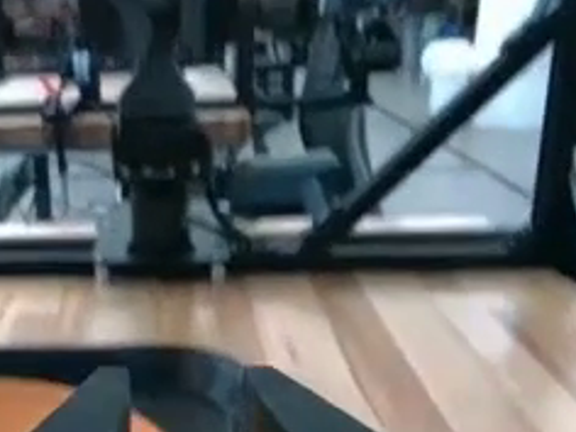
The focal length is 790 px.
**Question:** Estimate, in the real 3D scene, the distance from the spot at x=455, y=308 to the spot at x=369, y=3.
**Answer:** approximately 121.7 cm

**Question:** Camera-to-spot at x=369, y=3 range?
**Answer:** approximately 178.5 cm

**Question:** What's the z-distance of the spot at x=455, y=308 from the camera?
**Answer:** approximately 68.8 cm

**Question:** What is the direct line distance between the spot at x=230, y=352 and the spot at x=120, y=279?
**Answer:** approximately 18.7 cm

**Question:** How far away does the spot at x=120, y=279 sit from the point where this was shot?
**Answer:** approximately 72.9 cm

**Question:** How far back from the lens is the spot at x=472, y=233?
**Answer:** approximately 81.9 cm

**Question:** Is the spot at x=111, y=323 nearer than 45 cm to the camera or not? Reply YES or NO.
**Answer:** NO

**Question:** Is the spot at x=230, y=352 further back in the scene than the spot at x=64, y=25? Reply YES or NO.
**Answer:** YES

